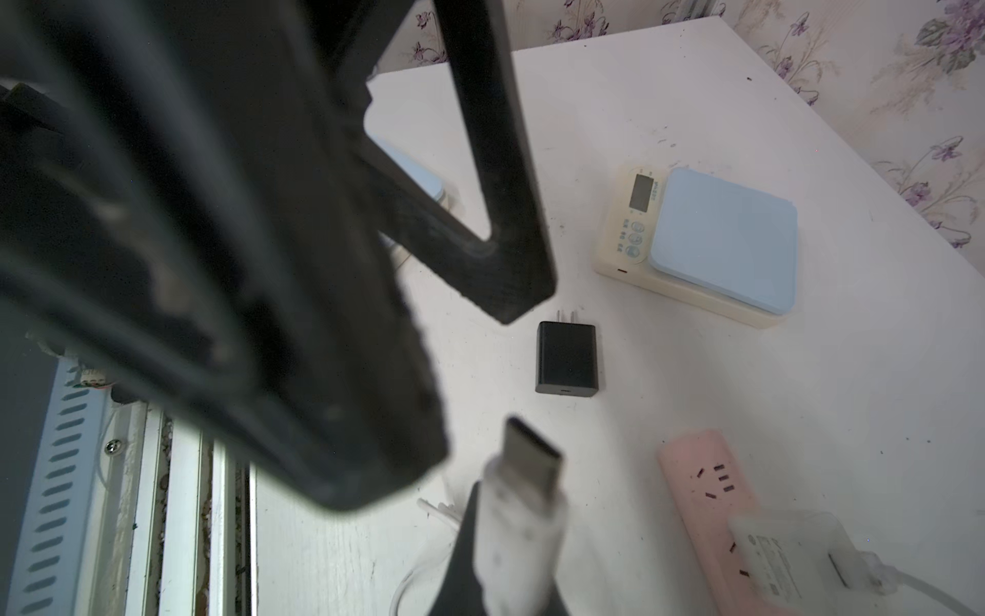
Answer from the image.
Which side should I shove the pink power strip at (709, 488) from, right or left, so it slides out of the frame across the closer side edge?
Left.
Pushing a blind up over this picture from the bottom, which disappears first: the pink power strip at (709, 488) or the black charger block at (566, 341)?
The pink power strip.
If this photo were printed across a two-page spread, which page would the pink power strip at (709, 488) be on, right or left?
Right.
